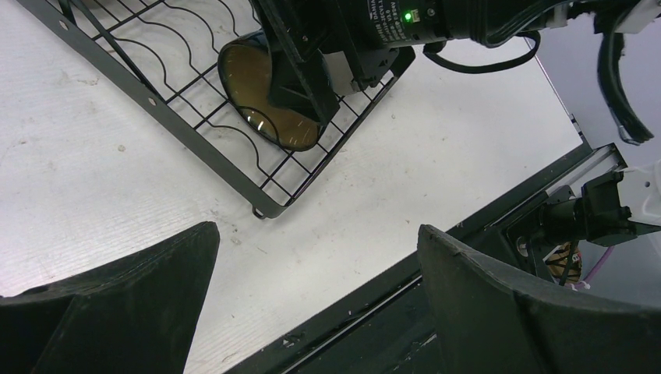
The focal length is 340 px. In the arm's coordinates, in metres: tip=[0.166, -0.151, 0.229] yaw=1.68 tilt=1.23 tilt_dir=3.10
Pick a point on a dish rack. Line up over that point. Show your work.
Dish rack: at (152, 42)
Where the gripper would land: (236, 268)
Error right in the picture ≈ -0.116 m
Error up in the picture ≈ 0.239 m
Picture right, in the arm's axes = (cos(yaw), sin(yaw)) = (cos(1.68), sin(1.68)) = (-0.109, 0.994)
Picture up, in the arm's axes = (-sin(yaw), cos(yaw)) = (-0.994, -0.109)
Move = error right × picture right + error up × picture up = -0.116 × (-0.109, 0.994) + 0.239 × (-0.994, -0.109) = (-0.225, -0.141) m
Target = tip + move = (0.166, -0.151) + (-0.225, -0.141) = (-0.059, -0.292) m
Distance to move = √((-0.225)² + (-0.141)²) = 0.266 m
Already lined up (within 0.02 m)? 0.266 ≥ 0.02, so no
